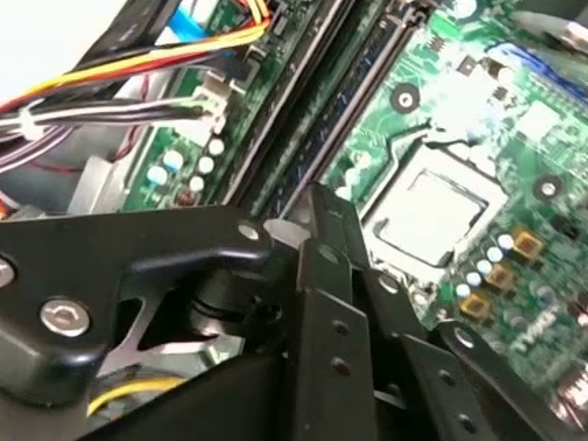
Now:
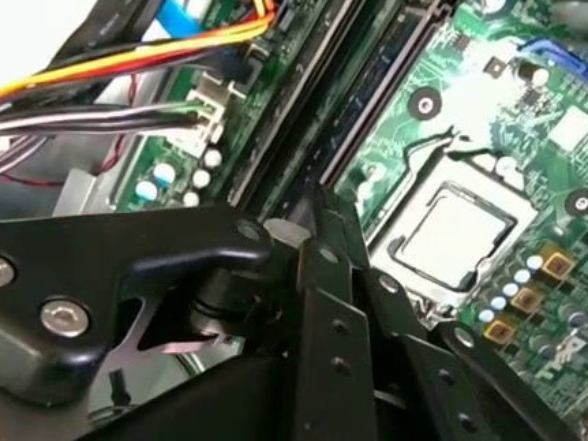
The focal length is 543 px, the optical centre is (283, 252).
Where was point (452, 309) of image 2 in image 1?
[432, 285]
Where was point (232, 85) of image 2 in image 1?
[233, 82]
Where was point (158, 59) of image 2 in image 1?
[170, 61]
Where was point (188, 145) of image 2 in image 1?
[194, 135]
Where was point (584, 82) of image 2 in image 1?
[546, 80]
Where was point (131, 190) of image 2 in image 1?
[143, 175]
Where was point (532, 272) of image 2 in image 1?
[505, 251]
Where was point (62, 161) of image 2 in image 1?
[82, 150]
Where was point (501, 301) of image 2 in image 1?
[476, 276]
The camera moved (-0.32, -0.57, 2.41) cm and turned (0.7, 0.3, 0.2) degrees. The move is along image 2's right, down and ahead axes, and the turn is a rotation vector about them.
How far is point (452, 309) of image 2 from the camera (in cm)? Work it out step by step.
In image 1: (432, 285)
Lens distortion: small
Without the rotation = (432, 285) rotated by (-0.7, -0.3, -0.2) degrees = (429, 291)
Shift in x = 429 - 452 = -23 px
Pixels from centre = 429 - 283 = 146 px
Depth = (focal length · move right - pixels from centre · move ahead) / shift = (543 · (-0.32) - 146 · 2.41) / (-23) = (-173.76 - 351.86) / (-23) = -525.62 / (-23) = 22.9 cm
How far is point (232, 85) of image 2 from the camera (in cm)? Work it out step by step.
In image 1: (233, 82)
Lens distortion: small
Without the rotation = (233, 82) rotated by (-0.7, -0.3, -0.2) degrees = (230, 89)
Shift in y = 89 - 85 = 4 px, too small to triangulate
Depth ≈ 18.0 cm
